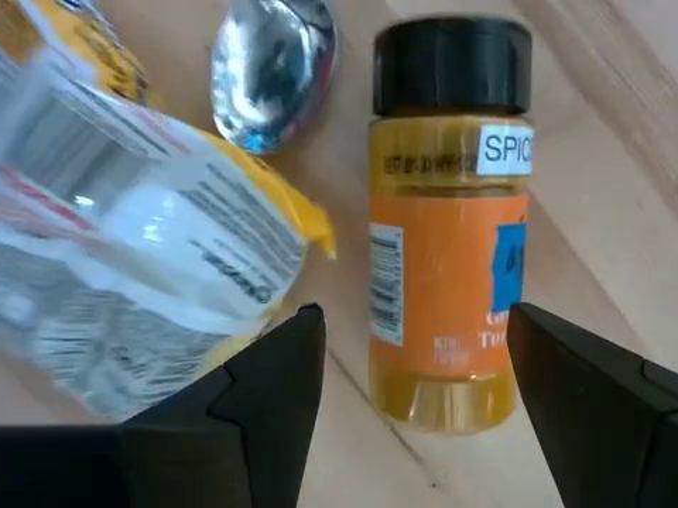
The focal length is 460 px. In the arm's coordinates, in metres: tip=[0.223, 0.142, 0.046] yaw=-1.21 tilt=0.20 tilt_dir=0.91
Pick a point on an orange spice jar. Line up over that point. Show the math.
Orange spice jar: at (449, 225)
Spot straight below the gripper: (429, 310)
Gap right in the picture: about 0.004 m
Gap up in the picture: about 0.023 m
Picture right, in the arm's axes = (cos(yaw), sin(yaw)) = (cos(-1.21), sin(-1.21)) = (0.353, -0.936)
Picture up, in the arm's axes = (-sin(yaw), cos(yaw)) = (0.936, 0.353)
Move = gap right * picture right + gap up * picture up = 0.004 * (0.353, -0.936) + 0.023 * (0.936, 0.353) = (0.023, 0.004) m
Goal = tip + move = (0.223, 0.142) + (0.023, 0.004) = (0.246, 0.146) m
Distance to move = sqrt(0.023^2 + 0.004^2) = 0.023 m
Lined up to begin with (within 0.02 m)? 0.023 >= 0.02, so no
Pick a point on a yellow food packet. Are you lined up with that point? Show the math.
Yellow food packet: at (102, 254)
Spot straight below the gripper: (429, 310)
Gap right in the picture: about -0.086 m
Gap up in the picture: about 0.015 m
Picture right, in the arm's axes = (cos(yaw), sin(yaw)) = (cos(-1.21), sin(-1.21)) = (0.353, -0.936)
Picture up, in the arm's axes = (-sin(yaw), cos(yaw)) = (0.936, 0.353)
Move = gap right * picture right + gap up * picture up = -0.086 * (0.353, -0.936) + 0.015 * (0.936, 0.353) = (-0.016, 0.086) m
Goal = tip + move = (0.223, 0.142) + (-0.016, 0.086) = (0.207, 0.228) m
Distance to move = sqrt((-0.016)^2 + 0.086^2) = 0.087 m
Lined up (within 0.02 m)? 0.087 >= 0.02, so no
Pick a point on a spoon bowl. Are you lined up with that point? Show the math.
Spoon bowl: at (273, 64)
Spot straight below the gripper: (429, 310)
Gap right in the picture: about -0.048 m
Gap up in the picture: about 0.067 m
Picture right, in the arm's axes = (cos(yaw), sin(yaw)) = (cos(-1.21), sin(-1.21)) = (0.353, -0.936)
Picture up, in the arm's axes = (-sin(yaw), cos(yaw)) = (0.936, 0.353)
Move = gap right * picture right + gap up * picture up = -0.048 * (0.353, -0.936) + 0.067 * (0.936, 0.353) = (0.046, 0.069) m
Goal = tip + move = (0.223, 0.142) + (0.046, 0.069) = (0.269, 0.211) m
Distance to move = sqrt(0.046^2 + 0.069^2) = 0.083 m
Lined up (within 0.02 m)? 0.083 >= 0.02, so no
